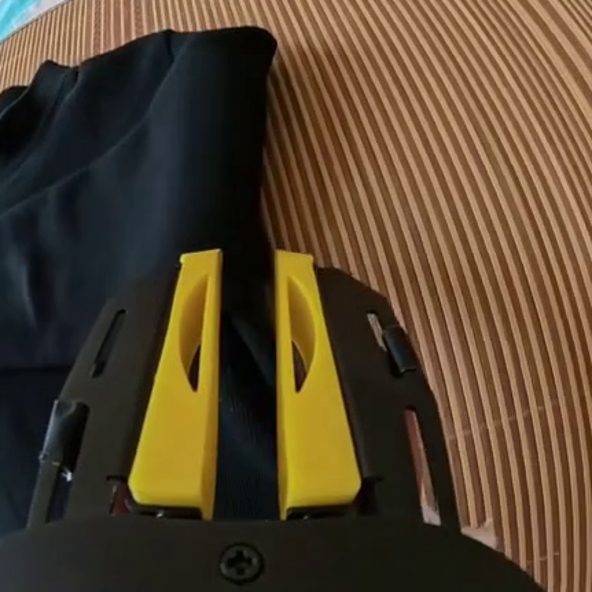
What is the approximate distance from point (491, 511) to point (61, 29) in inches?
22.23

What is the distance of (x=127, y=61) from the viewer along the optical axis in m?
0.25

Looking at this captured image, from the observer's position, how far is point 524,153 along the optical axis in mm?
198

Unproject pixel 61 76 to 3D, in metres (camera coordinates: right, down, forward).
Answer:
(-0.210, -0.201, 0.270)

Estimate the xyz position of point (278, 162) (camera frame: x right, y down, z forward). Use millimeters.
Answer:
(-10, -82, 229)

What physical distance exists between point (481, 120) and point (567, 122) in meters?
0.06

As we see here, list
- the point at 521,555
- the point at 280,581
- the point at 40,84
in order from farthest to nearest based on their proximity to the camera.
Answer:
the point at 40,84 > the point at 521,555 > the point at 280,581

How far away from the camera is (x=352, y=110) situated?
0.22m

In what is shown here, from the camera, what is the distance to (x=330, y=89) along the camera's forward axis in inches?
8.98

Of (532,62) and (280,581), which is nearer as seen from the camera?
(280,581)

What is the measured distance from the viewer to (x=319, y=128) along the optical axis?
8.88 inches

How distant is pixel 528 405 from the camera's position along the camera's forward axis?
0.18 metres

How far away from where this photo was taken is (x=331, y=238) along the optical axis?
21.4 cm

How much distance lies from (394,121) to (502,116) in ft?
0.22

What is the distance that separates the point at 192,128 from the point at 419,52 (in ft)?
0.52

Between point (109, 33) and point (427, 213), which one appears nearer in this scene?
point (427, 213)

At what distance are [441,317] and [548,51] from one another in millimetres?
198

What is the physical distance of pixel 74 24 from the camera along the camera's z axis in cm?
30.8

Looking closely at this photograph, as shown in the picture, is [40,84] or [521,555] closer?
[521,555]

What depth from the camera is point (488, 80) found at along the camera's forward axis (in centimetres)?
20.7

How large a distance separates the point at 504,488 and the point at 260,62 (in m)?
0.28

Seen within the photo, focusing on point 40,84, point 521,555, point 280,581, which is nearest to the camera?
point 280,581

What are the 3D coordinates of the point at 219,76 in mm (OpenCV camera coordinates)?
(-42, -127, 197)
